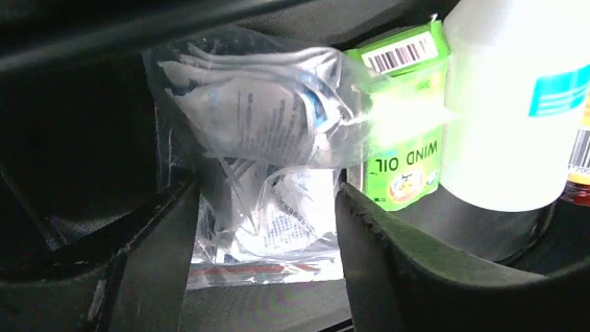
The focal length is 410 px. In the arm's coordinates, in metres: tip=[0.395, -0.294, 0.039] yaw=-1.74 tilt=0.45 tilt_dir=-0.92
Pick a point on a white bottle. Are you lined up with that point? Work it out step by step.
White bottle: at (522, 79)
Spot straight below the gripper: (264, 185)
Error right in the picture ≈ 0.068 m
Error up in the picture ≈ 0.046 m
Picture right, in the arm's axes = (cos(yaw), sin(yaw)) = (cos(-1.74), sin(-1.74)) = (-0.168, -0.986)
Picture up, in the arm's axes = (-sin(yaw), cos(yaw)) = (0.986, -0.168)
Move = error right · picture right + error up · picture up = 0.068 · (-0.168, -0.986) + 0.046 · (0.986, -0.168) = (0.034, -0.075) m
Goal = tip + move = (0.395, -0.294) + (0.034, -0.075) = (0.429, -0.369) m
Length of the move = √(0.034² + (-0.075)²) = 0.082 m
Lined up (within 0.02 m)? 0.082 ≥ 0.02, so no
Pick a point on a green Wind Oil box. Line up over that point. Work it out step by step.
Green Wind Oil box: at (407, 120)
Spot straight below the gripper: (264, 185)
Error right in the picture ≈ 0.043 m
Error up in the picture ≈ 0.029 m
Picture right, in the arm's axes = (cos(yaw), sin(yaw)) = (cos(-1.74), sin(-1.74)) = (-0.168, -0.986)
Picture up, in the arm's axes = (-sin(yaw), cos(yaw)) = (0.986, -0.168)
Move = error right · picture right + error up · picture up = 0.043 · (-0.168, -0.986) + 0.029 · (0.986, -0.168) = (0.021, -0.047) m
Goal = tip + move = (0.395, -0.294) + (0.021, -0.047) = (0.416, -0.341) m
Length of the move = √(0.021² + (-0.047)²) = 0.051 m
Already lined up (within 0.02 m)? 0.051 ≥ 0.02, so no
